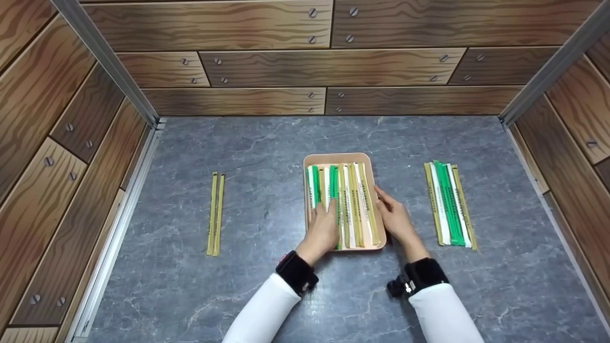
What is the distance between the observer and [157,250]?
0.655m

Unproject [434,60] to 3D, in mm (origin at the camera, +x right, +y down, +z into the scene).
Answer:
(376, -285, 698)

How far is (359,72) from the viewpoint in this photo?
0.738m

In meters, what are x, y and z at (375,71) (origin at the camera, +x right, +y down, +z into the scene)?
(0.228, -0.268, 0.733)

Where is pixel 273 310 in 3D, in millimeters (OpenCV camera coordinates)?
(-39, 254, 456)

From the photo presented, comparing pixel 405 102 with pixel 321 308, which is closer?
pixel 321 308

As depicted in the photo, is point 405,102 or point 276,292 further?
point 405,102

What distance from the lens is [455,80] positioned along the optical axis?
754mm

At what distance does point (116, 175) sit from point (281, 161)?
48.6cm

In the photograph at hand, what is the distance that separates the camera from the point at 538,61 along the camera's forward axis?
0.693 meters

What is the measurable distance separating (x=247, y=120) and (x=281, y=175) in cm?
24.6

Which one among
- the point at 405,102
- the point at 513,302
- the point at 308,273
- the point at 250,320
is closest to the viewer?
the point at 250,320

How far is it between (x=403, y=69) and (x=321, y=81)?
0.745 ft

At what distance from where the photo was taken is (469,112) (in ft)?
2.823

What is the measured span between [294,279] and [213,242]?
0.264 metres

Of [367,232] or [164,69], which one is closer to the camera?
[367,232]

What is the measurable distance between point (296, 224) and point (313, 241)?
160 mm

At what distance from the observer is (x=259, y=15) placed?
613mm

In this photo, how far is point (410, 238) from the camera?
561 millimetres

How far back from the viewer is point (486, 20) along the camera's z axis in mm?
607

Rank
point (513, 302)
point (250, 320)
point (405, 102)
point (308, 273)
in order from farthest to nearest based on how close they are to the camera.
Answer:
1. point (405, 102)
2. point (513, 302)
3. point (308, 273)
4. point (250, 320)

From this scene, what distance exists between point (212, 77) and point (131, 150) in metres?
0.356

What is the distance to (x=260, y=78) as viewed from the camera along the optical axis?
2.510ft
